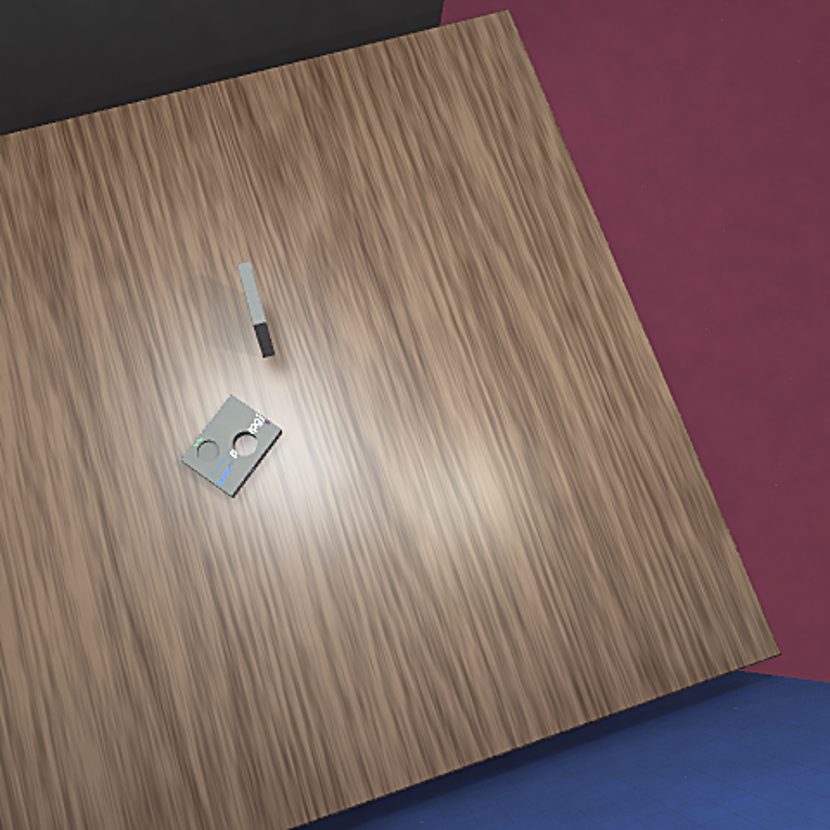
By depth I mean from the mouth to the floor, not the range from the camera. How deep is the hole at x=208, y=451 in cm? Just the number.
0.6

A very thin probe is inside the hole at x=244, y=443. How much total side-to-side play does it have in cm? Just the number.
2.5

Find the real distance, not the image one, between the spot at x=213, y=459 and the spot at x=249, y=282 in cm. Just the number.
18.4

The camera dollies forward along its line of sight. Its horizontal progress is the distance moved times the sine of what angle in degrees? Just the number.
15

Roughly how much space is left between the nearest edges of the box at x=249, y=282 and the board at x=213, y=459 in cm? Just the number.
5.4

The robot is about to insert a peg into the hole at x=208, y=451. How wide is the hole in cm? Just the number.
2.3

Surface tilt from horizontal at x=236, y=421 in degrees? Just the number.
0

